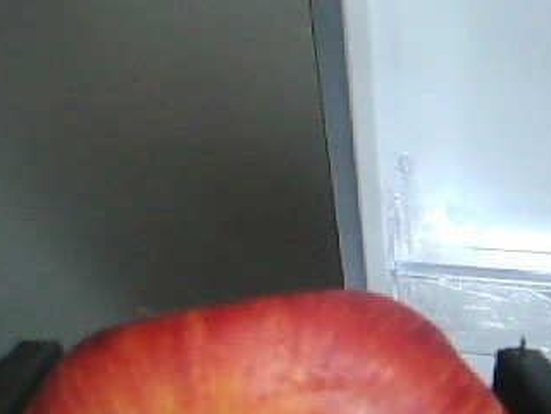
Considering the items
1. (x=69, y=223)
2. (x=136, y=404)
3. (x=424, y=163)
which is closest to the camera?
(x=136, y=404)

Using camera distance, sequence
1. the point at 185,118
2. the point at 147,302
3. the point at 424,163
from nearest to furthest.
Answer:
the point at 424,163 < the point at 147,302 < the point at 185,118

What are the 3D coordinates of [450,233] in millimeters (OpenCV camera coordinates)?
(103, 16, 499)

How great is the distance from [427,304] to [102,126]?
51.93 inches

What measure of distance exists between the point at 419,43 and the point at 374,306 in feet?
1.05

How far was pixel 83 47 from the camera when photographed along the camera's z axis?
6.140 ft

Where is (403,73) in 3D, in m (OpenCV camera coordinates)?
(0.062, -0.064, 0.407)

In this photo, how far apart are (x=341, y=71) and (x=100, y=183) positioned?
1.20 meters

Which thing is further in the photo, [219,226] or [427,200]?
[219,226]

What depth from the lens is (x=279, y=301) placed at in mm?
100

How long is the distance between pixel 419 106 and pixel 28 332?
42.19 inches

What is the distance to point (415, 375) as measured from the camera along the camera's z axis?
0.09m

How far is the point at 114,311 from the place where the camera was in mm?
1363

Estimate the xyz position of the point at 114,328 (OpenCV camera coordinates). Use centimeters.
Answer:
(-1.9, 1.4, 10.1)

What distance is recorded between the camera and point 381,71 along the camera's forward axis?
395 mm

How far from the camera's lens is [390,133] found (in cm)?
42.8

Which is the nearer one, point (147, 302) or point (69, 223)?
point (147, 302)

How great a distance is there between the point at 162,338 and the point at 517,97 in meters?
0.37

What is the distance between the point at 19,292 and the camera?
4.658 ft

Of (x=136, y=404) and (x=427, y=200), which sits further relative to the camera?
(x=427, y=200)

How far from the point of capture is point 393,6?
375 mm

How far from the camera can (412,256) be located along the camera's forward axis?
482mm

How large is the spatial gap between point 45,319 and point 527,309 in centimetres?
106.4
